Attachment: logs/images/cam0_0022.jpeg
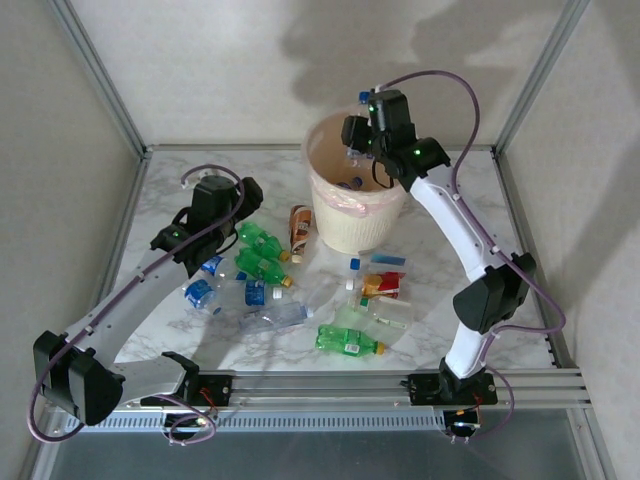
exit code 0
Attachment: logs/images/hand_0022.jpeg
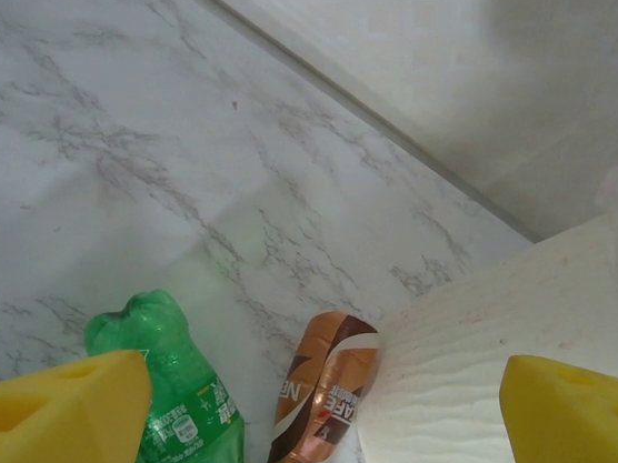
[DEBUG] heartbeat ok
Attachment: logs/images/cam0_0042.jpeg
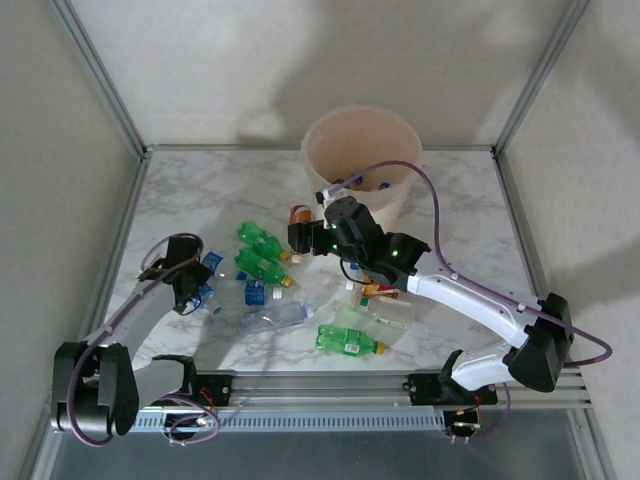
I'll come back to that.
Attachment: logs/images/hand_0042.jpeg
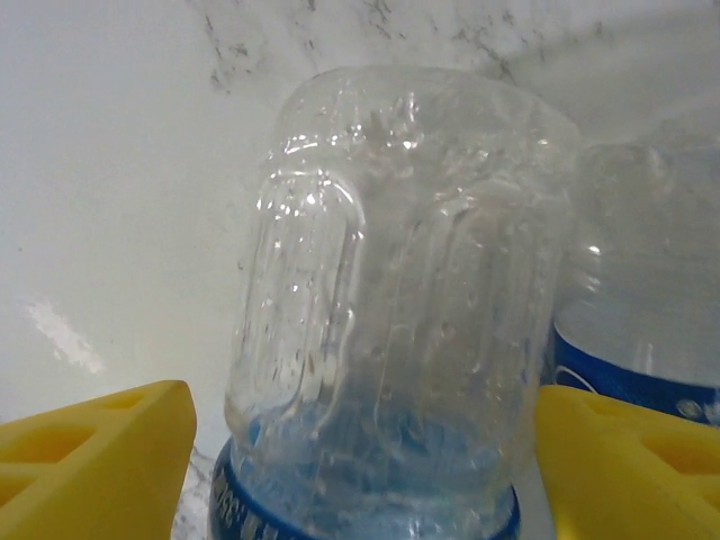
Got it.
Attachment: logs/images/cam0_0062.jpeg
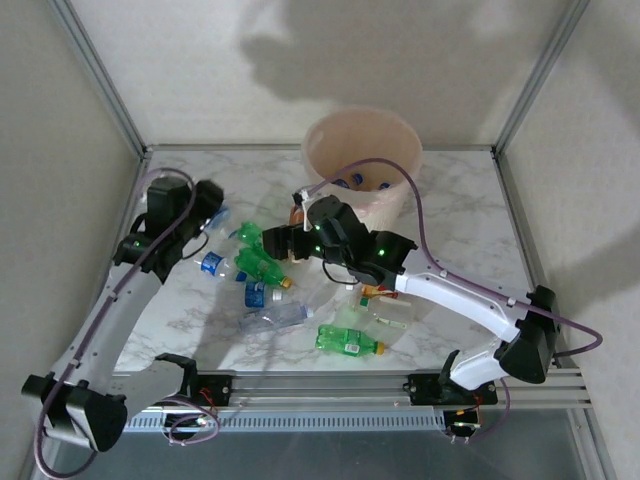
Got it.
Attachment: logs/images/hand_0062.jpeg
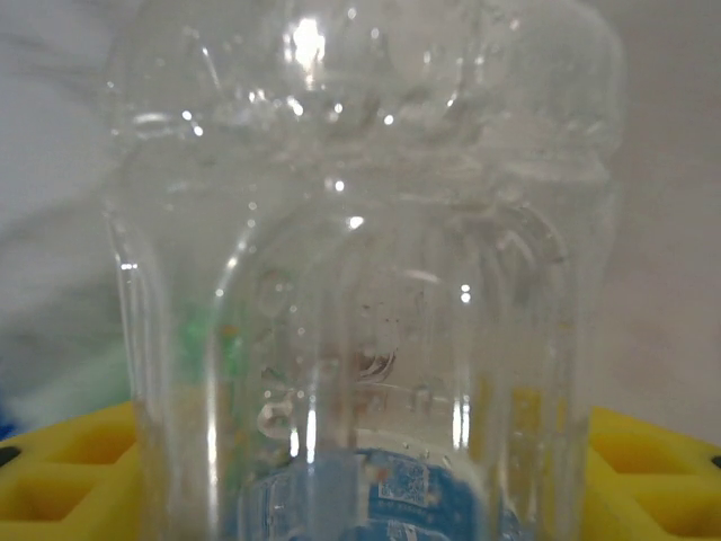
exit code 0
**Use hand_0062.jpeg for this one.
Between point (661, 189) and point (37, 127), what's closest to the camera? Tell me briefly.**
Should be point (37, 127).

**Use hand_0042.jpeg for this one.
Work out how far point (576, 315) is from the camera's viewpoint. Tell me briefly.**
Its depth is about 13.7 centimetres.

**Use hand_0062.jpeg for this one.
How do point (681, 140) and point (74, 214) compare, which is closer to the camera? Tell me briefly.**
Point (74, 214).

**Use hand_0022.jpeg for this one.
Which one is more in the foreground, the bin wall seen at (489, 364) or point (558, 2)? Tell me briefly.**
It looks like the bin wall seen at (489, 364) is nearer.

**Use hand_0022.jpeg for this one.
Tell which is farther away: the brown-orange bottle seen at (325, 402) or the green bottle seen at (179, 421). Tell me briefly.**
That would be the brown-orange bottle.

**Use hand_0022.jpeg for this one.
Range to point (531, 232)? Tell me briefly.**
Somewhere near 63.6 centimetres.

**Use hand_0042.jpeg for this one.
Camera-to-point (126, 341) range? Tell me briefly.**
About 11.4 centimetres from the camera.

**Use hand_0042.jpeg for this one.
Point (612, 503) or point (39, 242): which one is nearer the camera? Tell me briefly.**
Closer: point (612, 503)

